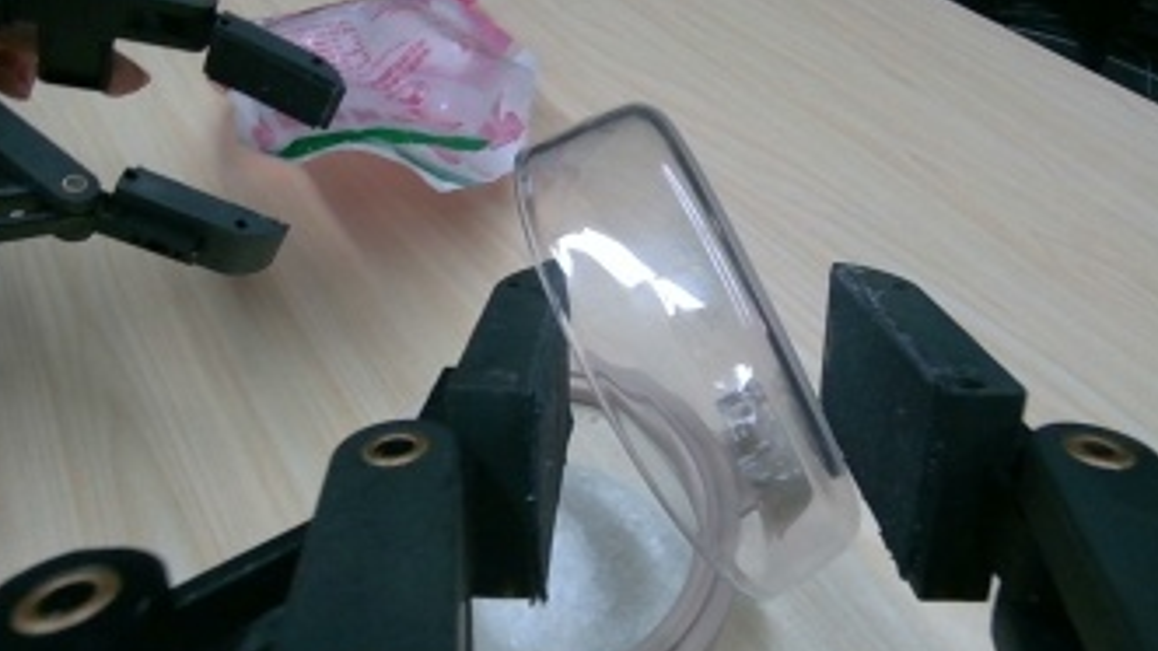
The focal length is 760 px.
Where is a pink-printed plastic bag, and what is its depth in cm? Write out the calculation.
Position in the image: (435, 68)
Edge pixels: (238, 131), (532, 66)
Apparent size = sqrt((532 - 238)^2 + (131 - 66)^2) = 301 px
Real size: about 12.0 cm
Depth = focal length * real size / apparent size = 760 * 12.0 / 301 = 30.3 cm
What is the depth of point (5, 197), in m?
0.176
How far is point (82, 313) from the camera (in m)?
0.292
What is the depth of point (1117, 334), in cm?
31.8
